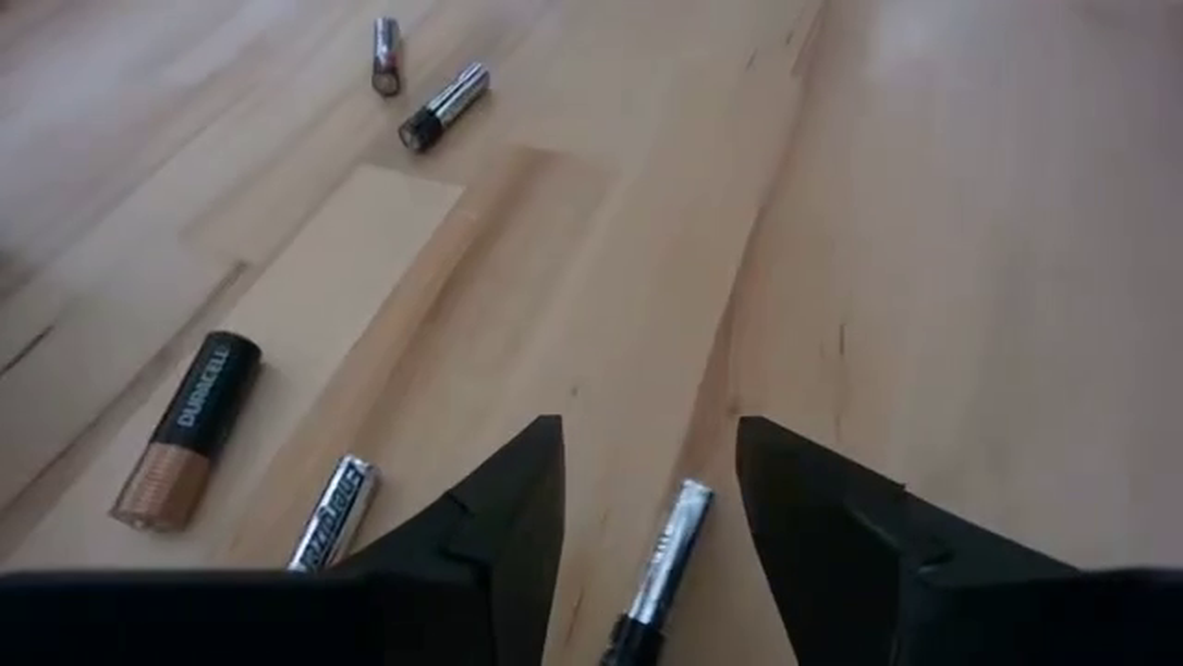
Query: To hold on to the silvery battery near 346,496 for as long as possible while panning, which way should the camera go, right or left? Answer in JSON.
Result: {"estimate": "left"}
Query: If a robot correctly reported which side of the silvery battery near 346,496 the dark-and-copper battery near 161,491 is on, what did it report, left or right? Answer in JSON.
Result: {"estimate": "left"}
